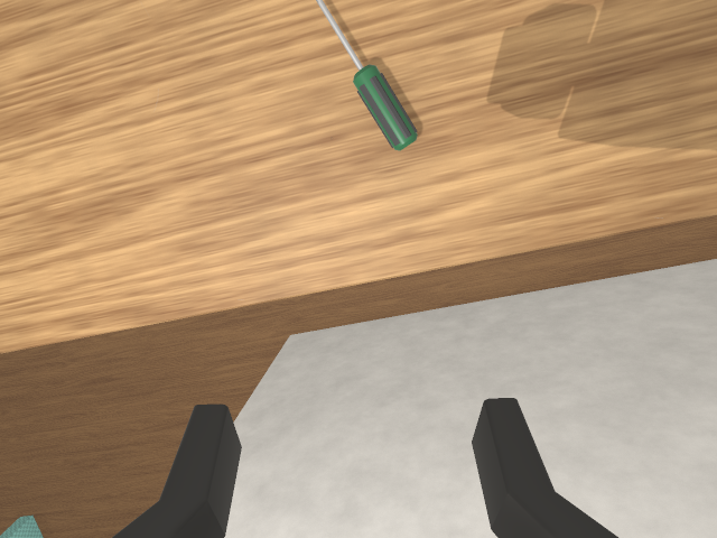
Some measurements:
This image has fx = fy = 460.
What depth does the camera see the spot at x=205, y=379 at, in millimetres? approximately 1428 millimetres
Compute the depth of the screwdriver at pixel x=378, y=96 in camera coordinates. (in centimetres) approximately 34.2 centimetres
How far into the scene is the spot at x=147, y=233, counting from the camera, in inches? approximately 16.3 inches
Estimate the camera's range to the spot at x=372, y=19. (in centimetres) approximately 34.9 centimetres
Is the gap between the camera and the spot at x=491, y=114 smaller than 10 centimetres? no
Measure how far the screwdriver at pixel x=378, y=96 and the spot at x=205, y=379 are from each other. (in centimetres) approximately 128.2 centimetres
